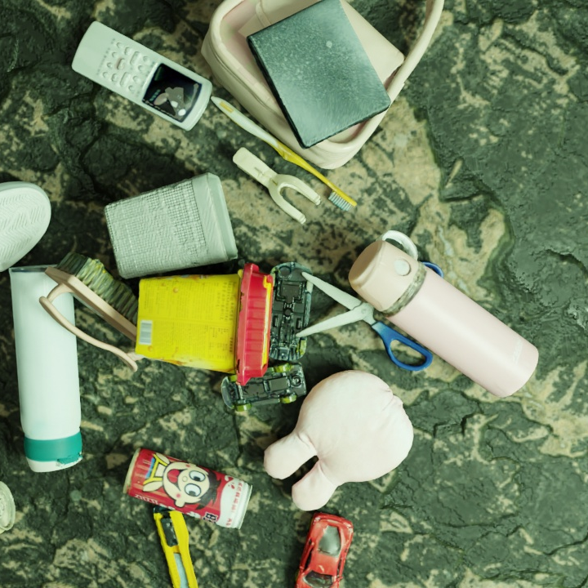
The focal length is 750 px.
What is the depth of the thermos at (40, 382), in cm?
81.6
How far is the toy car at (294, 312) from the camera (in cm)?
79.9
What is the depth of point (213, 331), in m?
0.68
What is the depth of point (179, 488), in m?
0.79
